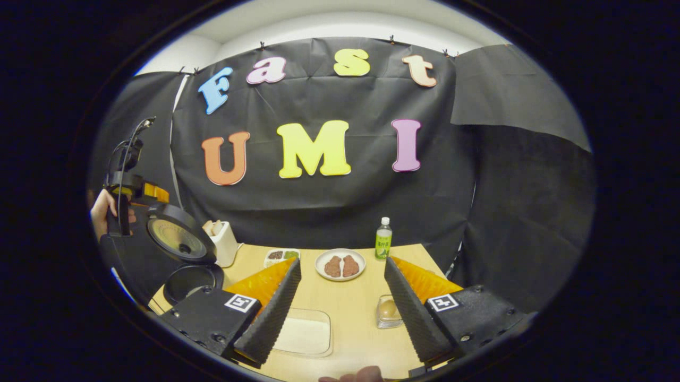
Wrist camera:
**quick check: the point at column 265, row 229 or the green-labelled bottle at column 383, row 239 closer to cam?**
The green-labelled bottle at column 383, row 239

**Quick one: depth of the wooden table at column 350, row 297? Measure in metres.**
0.475m

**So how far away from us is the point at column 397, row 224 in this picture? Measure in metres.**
0.923m

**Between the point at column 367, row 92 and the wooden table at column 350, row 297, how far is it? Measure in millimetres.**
1029mm

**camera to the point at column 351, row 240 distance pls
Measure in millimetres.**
939mm

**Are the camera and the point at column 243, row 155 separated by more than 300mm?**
Yes

